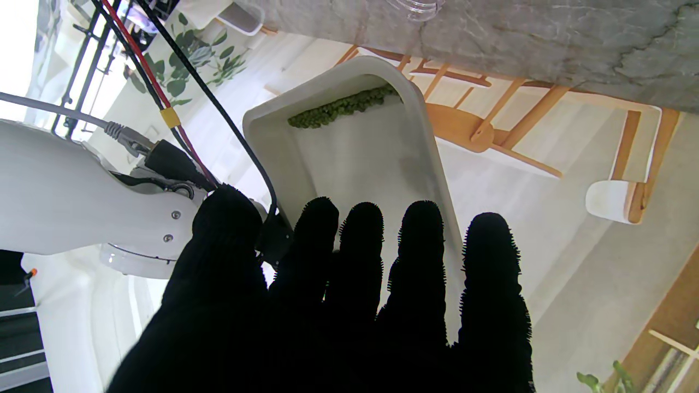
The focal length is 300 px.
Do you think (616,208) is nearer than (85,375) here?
Yes

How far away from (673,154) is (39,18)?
10.188ft

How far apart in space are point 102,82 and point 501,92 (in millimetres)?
1241

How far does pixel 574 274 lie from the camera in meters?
0.294

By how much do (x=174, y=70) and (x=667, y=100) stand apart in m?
1.126

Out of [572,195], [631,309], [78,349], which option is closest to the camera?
[631,309]

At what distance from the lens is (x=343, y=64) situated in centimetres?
18.8

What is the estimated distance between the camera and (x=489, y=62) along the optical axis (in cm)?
42.9

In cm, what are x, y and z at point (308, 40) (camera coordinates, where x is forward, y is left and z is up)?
(74.4, 8.4, 40.1)

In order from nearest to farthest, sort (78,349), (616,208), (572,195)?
(616,208)
(572,195)
(78,349)

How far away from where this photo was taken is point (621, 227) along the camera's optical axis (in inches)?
11.63

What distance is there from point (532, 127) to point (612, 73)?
0.302ft

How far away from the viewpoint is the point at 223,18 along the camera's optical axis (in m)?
0.920

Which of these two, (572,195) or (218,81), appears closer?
(572,195)

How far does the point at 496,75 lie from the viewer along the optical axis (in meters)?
0.446

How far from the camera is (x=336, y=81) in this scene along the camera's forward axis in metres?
0.197

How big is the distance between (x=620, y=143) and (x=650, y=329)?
0.200 meters

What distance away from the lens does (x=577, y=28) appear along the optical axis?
0.289 metres

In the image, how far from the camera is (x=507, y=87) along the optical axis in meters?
0.433

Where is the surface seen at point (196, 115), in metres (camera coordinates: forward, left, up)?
(0.844, 0.411, 0.240)

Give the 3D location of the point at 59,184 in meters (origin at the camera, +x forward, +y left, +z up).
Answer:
(0.197, 0.189, 0.011)

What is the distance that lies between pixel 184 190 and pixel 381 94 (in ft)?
0.578
